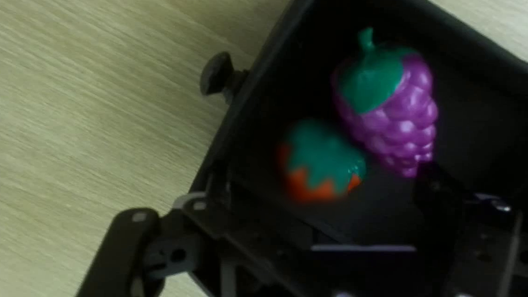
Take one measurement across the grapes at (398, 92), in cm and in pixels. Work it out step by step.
Actual size ~ 4.7 cm
Edge pixels: (363, 145), (422, 57)
Size in the image = sqrt((422 - 363)**2 + (145 - 57)**2) = 106 px
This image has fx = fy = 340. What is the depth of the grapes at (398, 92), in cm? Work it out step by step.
Distance = focal length * actual size / size in the image = 340 * 4.7 / 106 = 15.1 cm
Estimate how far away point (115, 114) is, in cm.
22.3
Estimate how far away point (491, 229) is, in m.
0.096
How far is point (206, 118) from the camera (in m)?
0.215
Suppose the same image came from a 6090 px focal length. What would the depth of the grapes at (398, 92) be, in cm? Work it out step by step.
Distance = focal length * actual size / size in the image = 6090 * 4.7 / 106 = 270.0 cm
